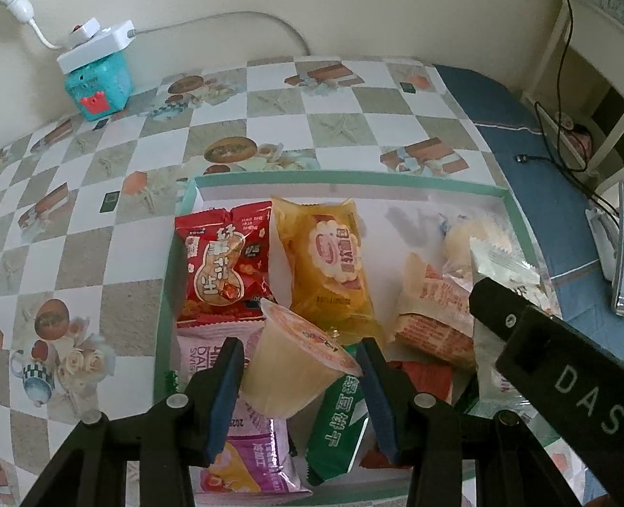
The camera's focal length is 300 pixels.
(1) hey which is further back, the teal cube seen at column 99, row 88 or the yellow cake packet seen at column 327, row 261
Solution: The teal cube.
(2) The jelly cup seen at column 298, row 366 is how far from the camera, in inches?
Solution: 3.7 inches.
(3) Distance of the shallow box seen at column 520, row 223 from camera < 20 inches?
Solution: Yes.
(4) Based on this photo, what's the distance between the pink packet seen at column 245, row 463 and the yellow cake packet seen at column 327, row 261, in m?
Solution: 0.116 meters.
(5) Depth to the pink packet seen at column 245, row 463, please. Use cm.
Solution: 10.7 centimeters.
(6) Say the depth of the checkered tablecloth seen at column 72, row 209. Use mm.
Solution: 237 millimeters.
